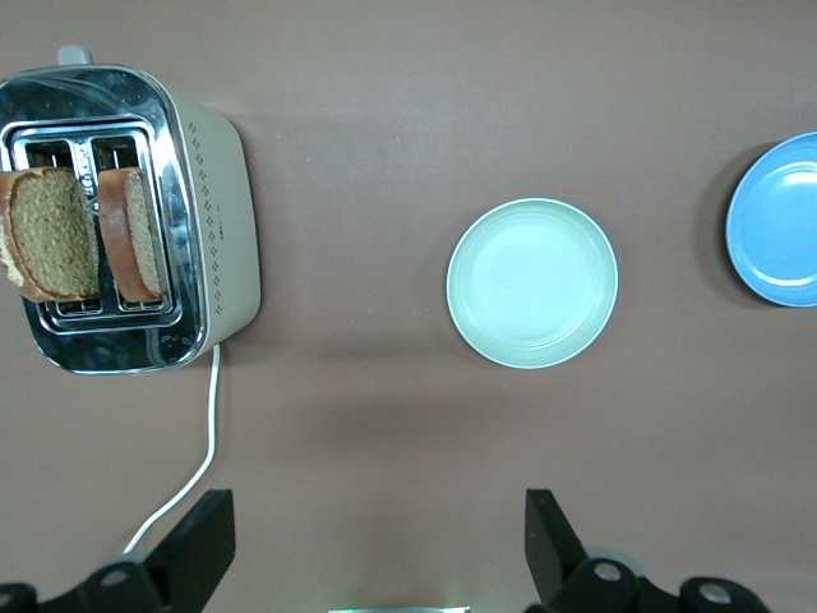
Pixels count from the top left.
image from the wrist: is it up or down to get on the bread at (49, 256) up
Is the bread at (49, 256) sitting left or right of the fingertips? left
If the hand keeps moving straight where it points, how far until the fingertips are level with the bread at (49, 256) in cm? A rough figure will do. 23 centimeters
